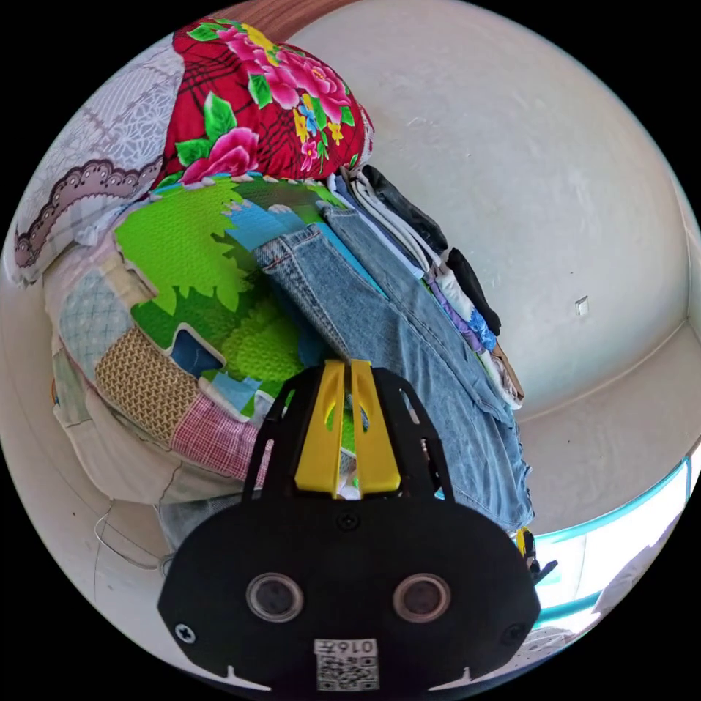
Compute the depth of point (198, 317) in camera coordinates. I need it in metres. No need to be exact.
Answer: 0.13 m or so.
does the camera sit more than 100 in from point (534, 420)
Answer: no
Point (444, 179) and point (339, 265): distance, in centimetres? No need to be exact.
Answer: 80 cm or so.
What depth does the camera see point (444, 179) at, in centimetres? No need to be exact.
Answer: Depth: 63 cm.
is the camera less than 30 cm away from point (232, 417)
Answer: yes
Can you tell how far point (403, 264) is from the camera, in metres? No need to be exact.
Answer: It's about 0.53 m away.
